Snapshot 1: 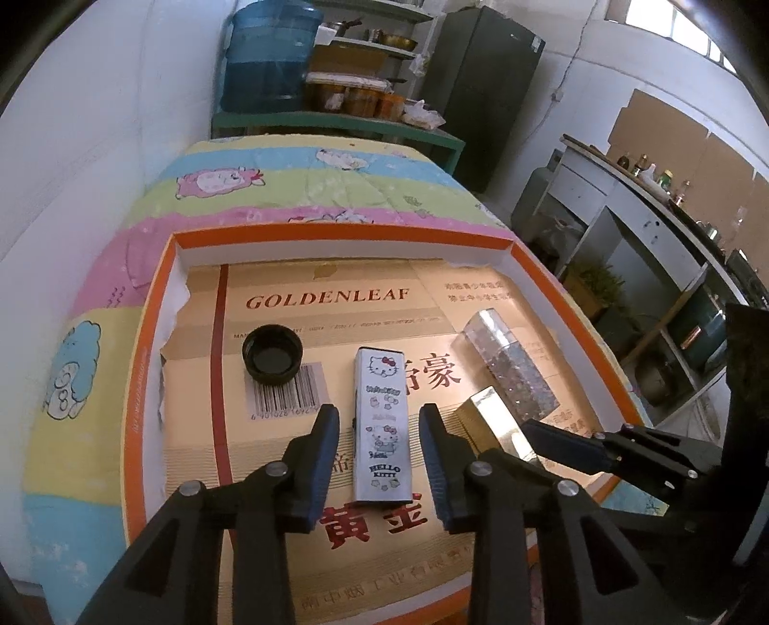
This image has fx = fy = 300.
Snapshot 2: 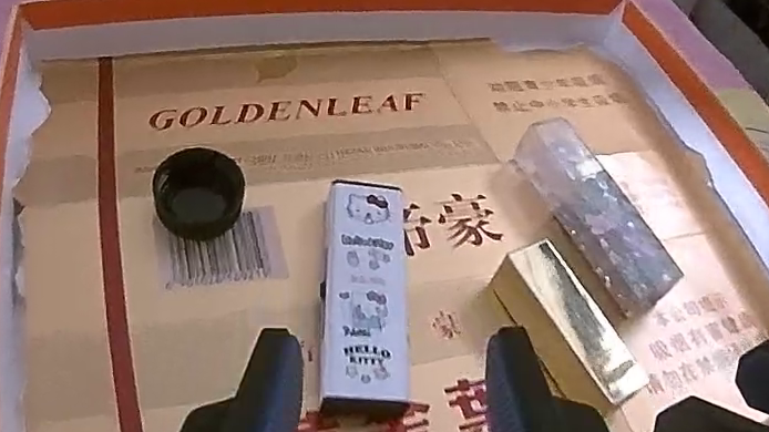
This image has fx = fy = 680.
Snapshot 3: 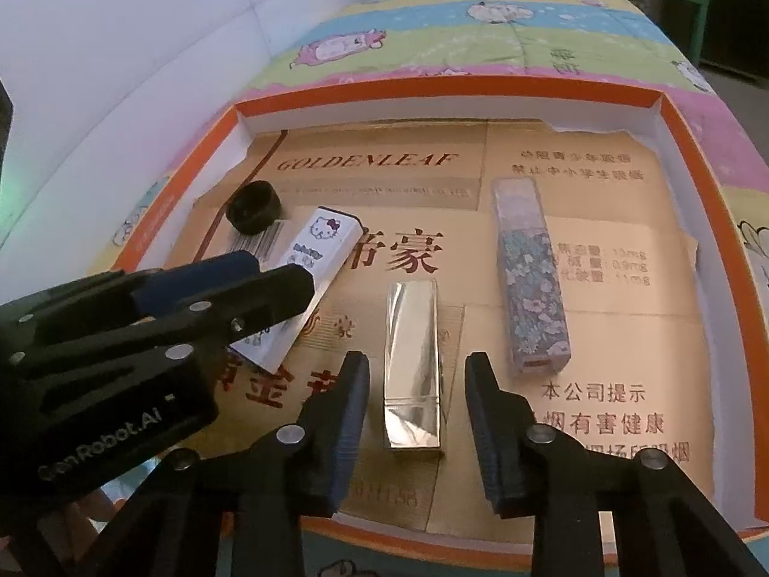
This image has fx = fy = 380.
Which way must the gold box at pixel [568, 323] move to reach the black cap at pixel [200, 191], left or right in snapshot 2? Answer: left
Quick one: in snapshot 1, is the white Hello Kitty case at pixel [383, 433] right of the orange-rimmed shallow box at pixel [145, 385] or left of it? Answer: right
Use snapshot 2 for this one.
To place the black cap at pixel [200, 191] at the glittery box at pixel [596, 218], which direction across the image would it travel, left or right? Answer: right
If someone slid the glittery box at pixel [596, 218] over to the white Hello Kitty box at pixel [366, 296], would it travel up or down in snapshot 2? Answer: down
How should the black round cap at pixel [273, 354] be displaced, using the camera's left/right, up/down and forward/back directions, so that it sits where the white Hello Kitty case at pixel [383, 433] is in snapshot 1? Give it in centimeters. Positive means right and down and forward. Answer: [5.5, 3.4, -1.4]
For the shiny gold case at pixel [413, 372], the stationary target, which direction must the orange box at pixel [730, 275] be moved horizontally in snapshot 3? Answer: left
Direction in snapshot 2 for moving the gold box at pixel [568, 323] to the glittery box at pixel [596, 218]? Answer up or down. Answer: up
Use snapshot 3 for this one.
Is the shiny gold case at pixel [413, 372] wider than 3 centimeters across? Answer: Nope.
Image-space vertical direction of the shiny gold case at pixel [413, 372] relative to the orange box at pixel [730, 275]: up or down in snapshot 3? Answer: down
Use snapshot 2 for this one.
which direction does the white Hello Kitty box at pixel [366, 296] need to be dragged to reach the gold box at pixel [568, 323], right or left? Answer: right
